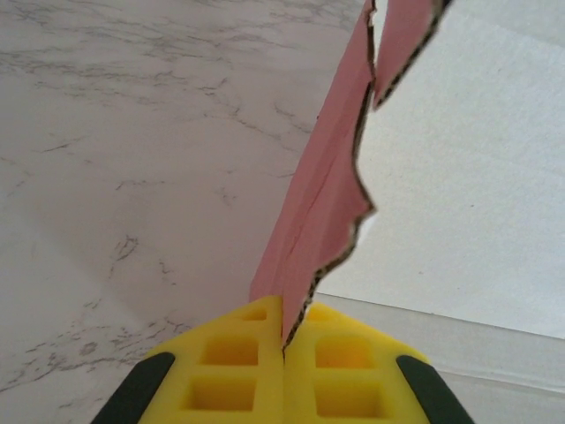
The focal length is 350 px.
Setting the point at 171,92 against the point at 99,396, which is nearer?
the point at 99,396

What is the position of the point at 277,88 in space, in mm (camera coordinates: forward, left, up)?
(273, 3, 96)

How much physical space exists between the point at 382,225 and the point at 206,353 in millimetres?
92

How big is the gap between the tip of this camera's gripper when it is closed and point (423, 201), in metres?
0.07

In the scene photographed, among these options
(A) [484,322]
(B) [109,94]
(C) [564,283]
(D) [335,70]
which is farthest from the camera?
(D) [335,70]

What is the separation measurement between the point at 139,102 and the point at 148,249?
109mm

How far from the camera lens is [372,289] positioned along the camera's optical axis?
16.5cm

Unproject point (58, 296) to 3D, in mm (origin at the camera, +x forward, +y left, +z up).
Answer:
(134, 87, -34)

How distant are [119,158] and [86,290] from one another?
0.08 meters

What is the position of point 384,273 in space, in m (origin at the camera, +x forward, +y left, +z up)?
(0.157, -0.047, -0.029)

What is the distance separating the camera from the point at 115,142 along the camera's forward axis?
19.1cm

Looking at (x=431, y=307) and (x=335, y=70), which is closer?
(x=431, y=307)

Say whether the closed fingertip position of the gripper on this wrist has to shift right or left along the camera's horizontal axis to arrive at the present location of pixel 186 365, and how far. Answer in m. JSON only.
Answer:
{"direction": "left", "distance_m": 0.018}

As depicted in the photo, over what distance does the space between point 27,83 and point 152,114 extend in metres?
0.07

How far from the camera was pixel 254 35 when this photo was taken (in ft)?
1.04

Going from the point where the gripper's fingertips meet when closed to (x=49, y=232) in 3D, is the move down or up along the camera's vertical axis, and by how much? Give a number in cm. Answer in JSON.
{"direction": "up", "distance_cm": 2.0}

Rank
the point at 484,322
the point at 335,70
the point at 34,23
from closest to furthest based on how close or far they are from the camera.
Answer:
1. the point at 484,322
2. the point at 34,23
3. the point at 335,70

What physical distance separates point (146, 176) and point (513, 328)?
0.710 ft

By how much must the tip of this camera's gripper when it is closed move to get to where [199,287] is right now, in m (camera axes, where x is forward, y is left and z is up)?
(0.058, 0.037, -0.004)

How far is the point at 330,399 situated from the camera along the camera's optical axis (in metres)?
0.06

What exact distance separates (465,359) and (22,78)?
0.29m

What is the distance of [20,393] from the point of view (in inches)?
4.45

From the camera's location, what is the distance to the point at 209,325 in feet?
0.25

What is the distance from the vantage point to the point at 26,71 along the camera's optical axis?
0.20 m

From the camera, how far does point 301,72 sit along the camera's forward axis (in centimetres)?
29.9

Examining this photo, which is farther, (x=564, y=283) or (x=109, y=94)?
(x=109, y=94)

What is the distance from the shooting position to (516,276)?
152 millimetres
